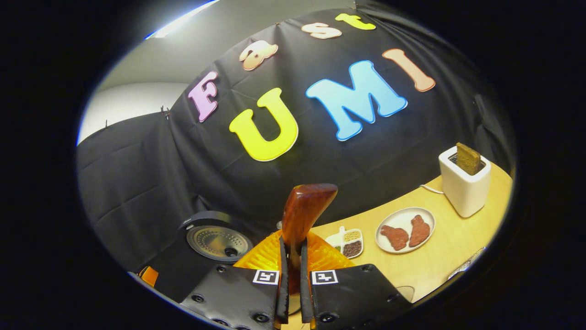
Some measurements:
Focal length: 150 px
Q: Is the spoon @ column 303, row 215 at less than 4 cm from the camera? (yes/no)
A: No
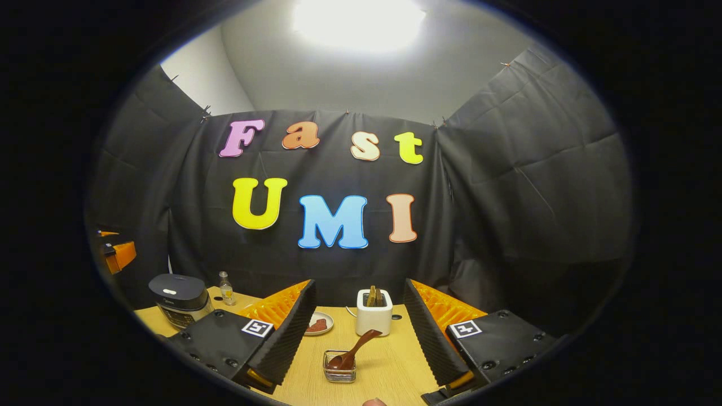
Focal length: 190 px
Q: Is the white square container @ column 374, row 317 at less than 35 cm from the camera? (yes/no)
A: No
